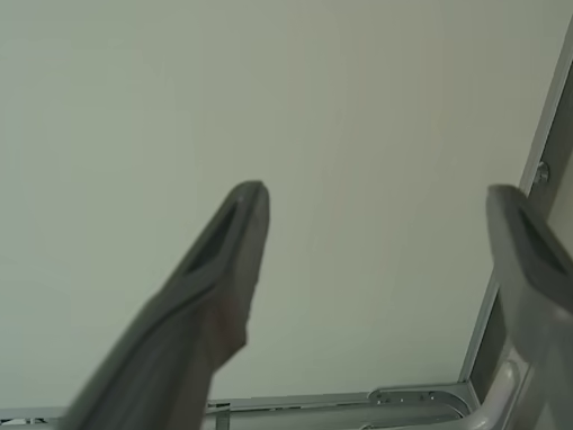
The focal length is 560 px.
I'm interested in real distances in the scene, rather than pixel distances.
**Work out how far the spot at pixel (252,70) is from the spot at pixel (21,3).**
I'd say 9.7 inches.

**Can you tell me which is farther away, the spot at pixel (166,162) or the spot at pixel (348,8)?**
The farther one is the spot at pixel (166,162).

**What's the camera's distance to the spot at pixel (551,150)?**
The camera is 31.6 inches from the spot at pixel (551,150).

**I need to know: is the spot at pixel (21,3) nearer the camera than the spot at pixel (38,152) is? Yes or no?**
yes

**Tell me the distance from the camera to the spot at pixel (252,70).**
Estimated at 25.3 inches.

